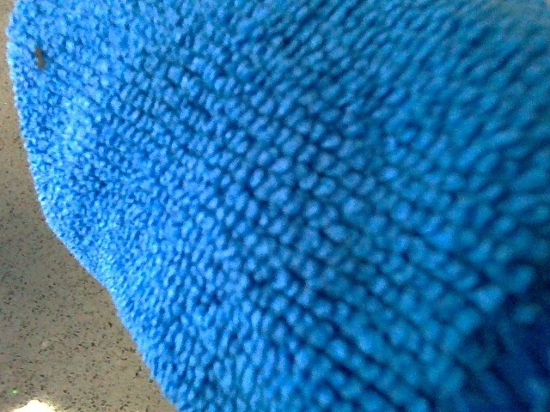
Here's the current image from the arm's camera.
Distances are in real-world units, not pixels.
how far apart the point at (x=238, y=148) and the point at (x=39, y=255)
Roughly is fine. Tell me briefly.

About 0.29 metres apart.

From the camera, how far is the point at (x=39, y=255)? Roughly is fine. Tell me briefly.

The depth is 0.28 metres.

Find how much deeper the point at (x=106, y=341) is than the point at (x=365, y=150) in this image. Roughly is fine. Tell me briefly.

by 0.19 metres

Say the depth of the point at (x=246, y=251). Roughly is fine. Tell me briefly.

Looks like 0.07 metres.

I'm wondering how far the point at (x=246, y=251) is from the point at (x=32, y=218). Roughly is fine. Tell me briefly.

roughly 0.30 metres

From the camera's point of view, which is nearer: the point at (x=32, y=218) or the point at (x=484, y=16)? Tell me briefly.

The point at (x=484, y=16) sits closer.

